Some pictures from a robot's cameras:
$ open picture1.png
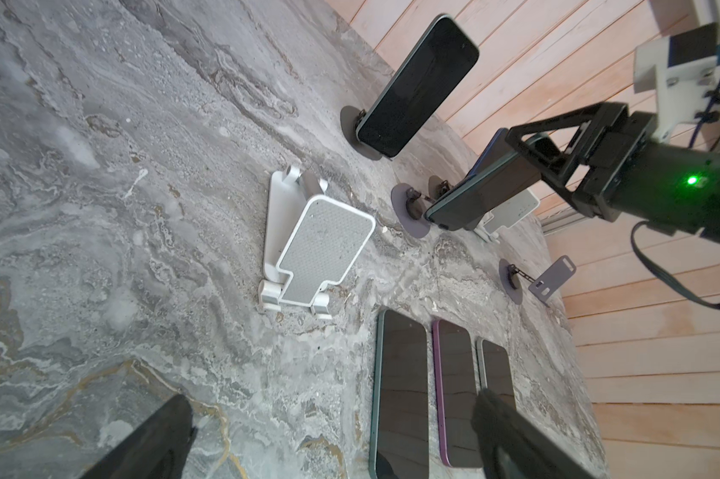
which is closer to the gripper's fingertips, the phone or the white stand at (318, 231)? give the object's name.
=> white stand
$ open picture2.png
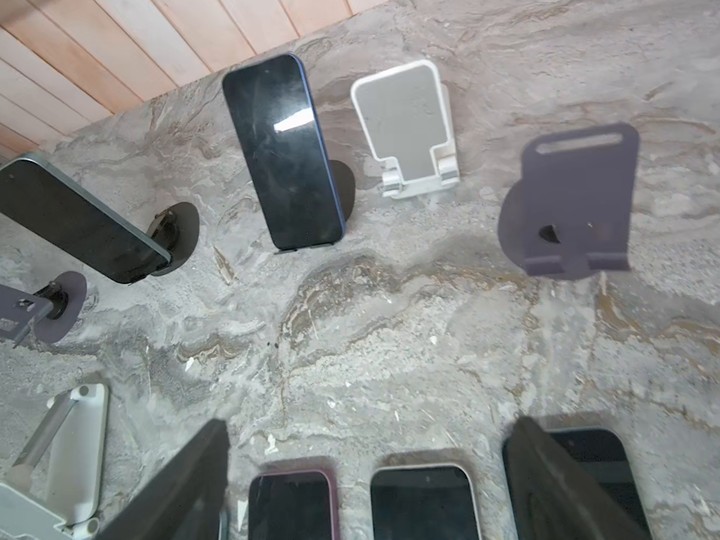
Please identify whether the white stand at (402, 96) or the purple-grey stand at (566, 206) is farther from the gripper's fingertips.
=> white stand
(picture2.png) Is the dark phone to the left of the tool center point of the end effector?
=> yes
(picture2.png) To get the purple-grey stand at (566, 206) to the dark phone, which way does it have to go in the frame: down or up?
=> up
